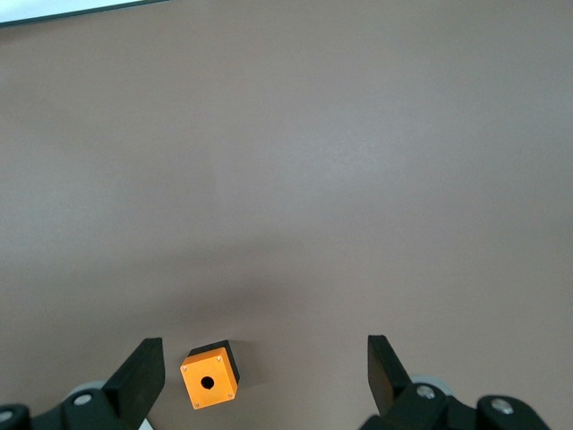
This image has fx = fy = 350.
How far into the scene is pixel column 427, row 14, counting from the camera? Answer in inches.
The estimated depth of pixel column 427, row 14 from the camera is 22.8in.

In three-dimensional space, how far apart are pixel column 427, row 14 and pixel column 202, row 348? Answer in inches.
The distance separating pixel column 427, row 14 and pixel column 202, row 348 is roughly 27.4in.

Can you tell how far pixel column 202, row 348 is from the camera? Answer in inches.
From the lens, pixel column 202, row 348 is about 24.3in away.

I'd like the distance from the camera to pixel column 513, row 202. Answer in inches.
Looking through the camera, pixel column 513, row 202 is about 23.6in away.

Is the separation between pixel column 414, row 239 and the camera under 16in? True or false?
False

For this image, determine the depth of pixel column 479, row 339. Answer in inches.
Measured from the camera, pixel column 479, row 339 is 24.3in away.

